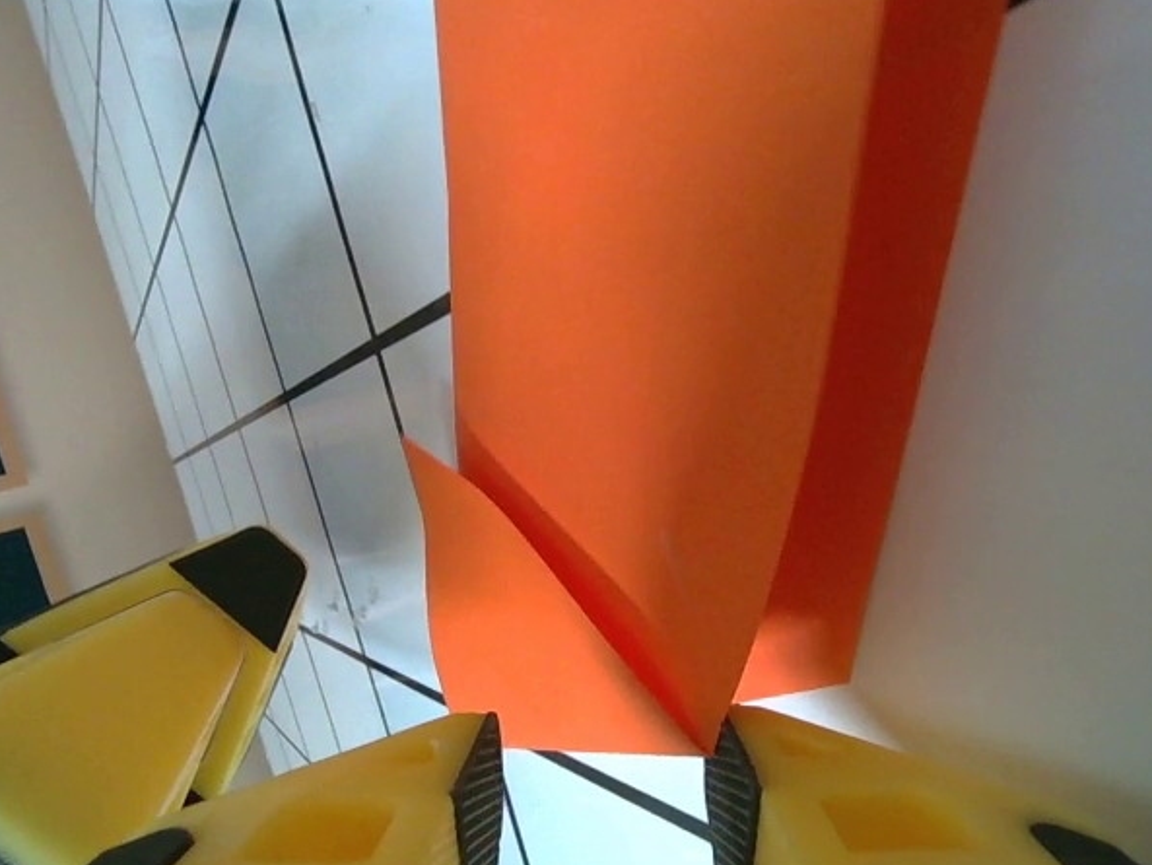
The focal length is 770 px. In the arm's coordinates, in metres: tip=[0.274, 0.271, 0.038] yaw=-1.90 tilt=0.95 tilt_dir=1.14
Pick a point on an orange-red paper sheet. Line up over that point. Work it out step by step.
Orange-red paper sheet: at (708, 183)
Spot straight below the gripper: (715, 688)
Error right in the picture ≈ -0.008 m
Error up in the picture ≈ 0.063 m
Picture right, in the arm's axes = (cos(yaw), sin(yaw)) = (cos(-1.90), sin(-1.90)) = (-0.323, -0.946)
Picture up, in the arm's axes = (-sin(yaw), cos(yaw)) = (0.946, -0.323)
Move = error right * picture right + error up * picture up = -0.008 * (-0.323, -0.946) + 0.063 * (0.946, -0.323) = (0.062, -0.013) m
Target = tip + move = (0.274, 0.271) + (0.062, -0.013) = (0.336, 0.258) m
Length of the move = sqrt(0.062^2 + (-0.013)^2) = 0.063 m
Lined up to begin with (within 0.02 m)? 0.063 >= 0.02, so no
